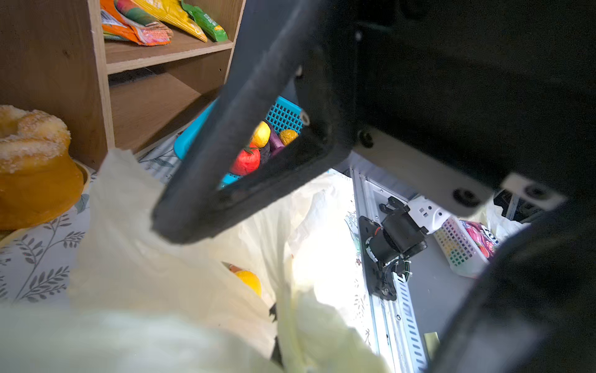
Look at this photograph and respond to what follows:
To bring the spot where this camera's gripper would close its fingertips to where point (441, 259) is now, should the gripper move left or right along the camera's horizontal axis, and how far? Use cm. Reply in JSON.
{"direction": "right", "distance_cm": 44.1}

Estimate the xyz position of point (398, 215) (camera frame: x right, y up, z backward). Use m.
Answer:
(0.206, -0.056, -0.428)

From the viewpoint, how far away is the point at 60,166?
245mm

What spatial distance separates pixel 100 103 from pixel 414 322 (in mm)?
637

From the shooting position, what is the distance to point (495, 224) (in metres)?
0.692

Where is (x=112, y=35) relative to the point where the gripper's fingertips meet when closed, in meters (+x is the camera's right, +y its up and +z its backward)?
(-0.221, 0.219, -0.155)

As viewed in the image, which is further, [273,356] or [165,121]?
[165,121]

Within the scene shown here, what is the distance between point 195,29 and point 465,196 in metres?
0.481

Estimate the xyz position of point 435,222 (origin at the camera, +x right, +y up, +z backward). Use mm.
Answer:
(252, -61, -385)

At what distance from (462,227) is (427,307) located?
0.274m

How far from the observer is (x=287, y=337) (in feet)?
0.229

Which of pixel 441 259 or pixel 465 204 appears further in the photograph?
pixel 441 259

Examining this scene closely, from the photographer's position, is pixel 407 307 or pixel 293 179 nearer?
pixel 293 179

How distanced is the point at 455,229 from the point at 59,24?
2.874ft

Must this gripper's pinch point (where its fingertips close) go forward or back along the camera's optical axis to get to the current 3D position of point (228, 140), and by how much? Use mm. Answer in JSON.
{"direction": "back", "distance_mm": 43}

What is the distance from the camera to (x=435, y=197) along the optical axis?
0.252 ft

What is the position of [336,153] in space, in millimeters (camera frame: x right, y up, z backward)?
(16, 13, -88)

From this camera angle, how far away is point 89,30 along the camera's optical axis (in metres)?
0.207

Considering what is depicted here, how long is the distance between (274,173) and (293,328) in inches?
2.02

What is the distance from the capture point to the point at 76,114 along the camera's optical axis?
27.3 centimetres

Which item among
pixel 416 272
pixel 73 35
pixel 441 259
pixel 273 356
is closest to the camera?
pixel 273 356

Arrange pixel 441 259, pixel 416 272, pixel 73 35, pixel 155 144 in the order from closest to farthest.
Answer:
pixel 73 35 → pixel 155 144 → pixel 416 272 → pixel 441 259

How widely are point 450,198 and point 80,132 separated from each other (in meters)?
0.423

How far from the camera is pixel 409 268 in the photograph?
54.8 cm

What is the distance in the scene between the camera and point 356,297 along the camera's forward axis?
1.353ft

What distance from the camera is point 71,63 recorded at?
9.15 inches

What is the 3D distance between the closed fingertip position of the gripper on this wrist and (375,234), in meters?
0.451
